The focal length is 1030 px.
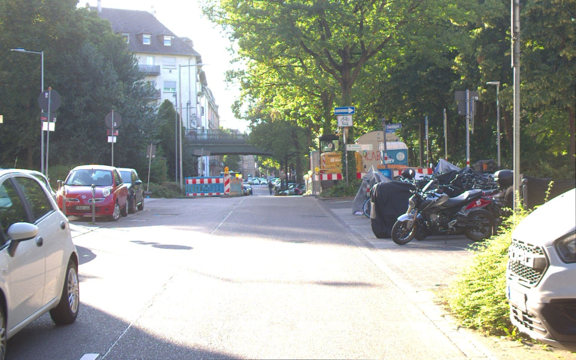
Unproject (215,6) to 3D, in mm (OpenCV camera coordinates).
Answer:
(-2621, -6310, 38414)

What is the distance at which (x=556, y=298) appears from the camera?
21.5 ft

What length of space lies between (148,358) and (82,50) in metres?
50.5

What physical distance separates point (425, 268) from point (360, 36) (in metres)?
28.4

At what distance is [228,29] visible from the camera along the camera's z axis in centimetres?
3833

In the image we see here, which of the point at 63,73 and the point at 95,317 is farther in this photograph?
the point at 63,73

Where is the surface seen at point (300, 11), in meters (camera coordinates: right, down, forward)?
(0.52, -5.79, 36.44)

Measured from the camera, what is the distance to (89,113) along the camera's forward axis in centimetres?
5540

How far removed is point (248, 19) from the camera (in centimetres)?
3751

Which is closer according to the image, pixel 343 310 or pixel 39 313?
pixel 39 313

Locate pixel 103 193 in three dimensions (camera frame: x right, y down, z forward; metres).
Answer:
(-4.74, 0.44, 26.70)

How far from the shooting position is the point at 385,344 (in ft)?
28.8

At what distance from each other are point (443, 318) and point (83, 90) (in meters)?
49.5

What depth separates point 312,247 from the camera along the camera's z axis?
1862 cm

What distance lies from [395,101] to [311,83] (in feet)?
62.4

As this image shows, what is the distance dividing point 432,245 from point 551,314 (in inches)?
482

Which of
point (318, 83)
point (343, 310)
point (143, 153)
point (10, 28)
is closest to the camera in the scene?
point (343, 310)

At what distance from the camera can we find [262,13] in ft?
128

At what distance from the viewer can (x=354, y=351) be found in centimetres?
839

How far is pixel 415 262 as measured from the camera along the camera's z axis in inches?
627

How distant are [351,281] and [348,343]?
4390 mm

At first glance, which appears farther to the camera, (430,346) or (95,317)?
(95,317)

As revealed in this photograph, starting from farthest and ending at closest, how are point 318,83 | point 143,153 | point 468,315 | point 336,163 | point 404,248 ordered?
point 143,153, point 318,83, point 336,163, point 404,248, point 468,315
